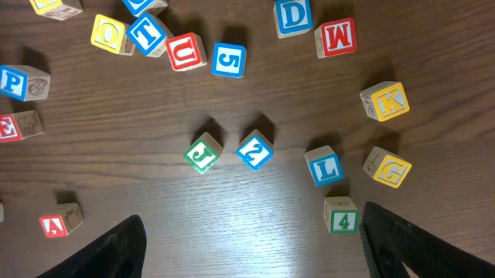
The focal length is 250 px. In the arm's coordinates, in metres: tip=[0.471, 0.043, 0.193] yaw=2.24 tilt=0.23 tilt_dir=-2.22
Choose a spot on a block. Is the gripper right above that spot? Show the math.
Block: at (384, 99)
Where the gripper would land: (255, 138)
Gap right in the image ≈ 0.124 m
Gap up in the image ≈ 0.041 m
Image right, in the arm's axes = (cos(yaw), sin(yaw)) = (cos(2.24), sin(2.24)) = (-0.620, 0.784)
Image up, in the arm's axes = (-sin(yaw), cos(yaw)) = (-0.784, -0.620)
Move = gap right × image right + gap up × image up = 0.124 × (-0.620, 0.784) + 0.041 × (-0.784, -0.620) = (-0.109, 0.072) m
New position = tip + move = (0.471, 0.043) + (-0.109, 0.072) = (0.362, 0.115) m
Distance to move = √((-0.109)² + 0.072²) = 0.131 m
Lined up (within 0.02 m)? 0.131 ≥ 0.02, so no
